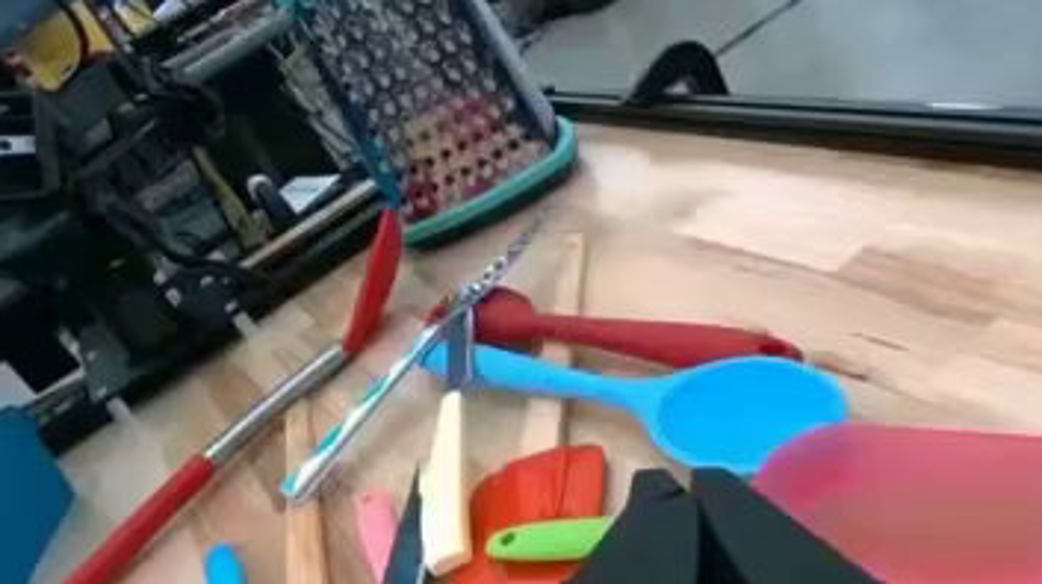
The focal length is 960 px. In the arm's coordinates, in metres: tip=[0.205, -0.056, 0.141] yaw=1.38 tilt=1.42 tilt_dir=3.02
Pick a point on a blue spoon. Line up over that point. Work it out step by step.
Blue spoon: pixel (724, 411)
Where the gripper would land: below the image
Offset right in the image ≈ -0.024 m
Offset up in the image ≈ 0.217 m
Image right, in the arm's axes = (cos(yaw), sin(yaw)) = (cos(1.38), sin(1.38)) = (0.190, 0.982)
Image up, in the arm's axes = (-sin(yaw), cos(yaw)) = (-0.982, 0.190)
Move = offset right * image right + offset up * image up = -0.024 * (0.190, 0.982) + 0.217 * (-0.982, 0.190) = (-0.218, 0.018) m
Goal = tip + move = (0.205, -0.056) + (-0.218, 0.018) = (-0.013, -0.038) m
Distance to move = sqrt((-0.218)^2 + 0.018^2) = 0.219 m
Lined up before the move (within 0.02 m)? 0.219 >= 0.02, so no
